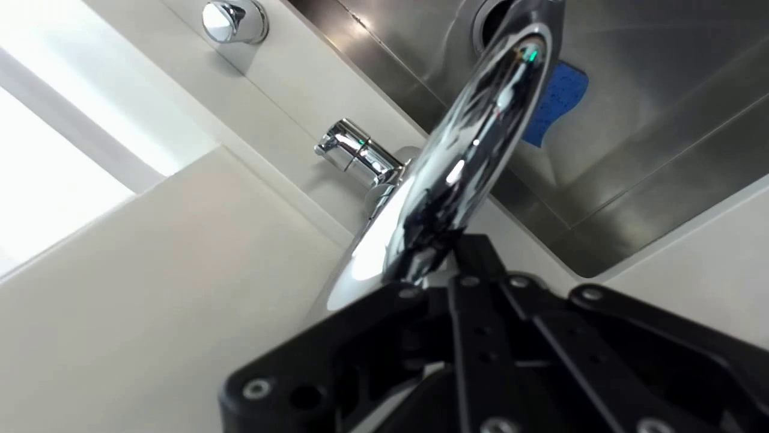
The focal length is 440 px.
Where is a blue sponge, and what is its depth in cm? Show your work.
Pixel: (567, 86)
Opposite edges: (539, 147), (575, 68)
Size in pixels = √((575 − 539)² + (147 − 68)²) = 87 px
Physical size ≈ 11.4 cm
Depth = focal length × physical size ÷ size in pixels = 440 × 11.4 ÷ 87 = 57.7 cm
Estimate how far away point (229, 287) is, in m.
0.364
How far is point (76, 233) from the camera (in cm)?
31.4
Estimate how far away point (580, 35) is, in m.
0.576
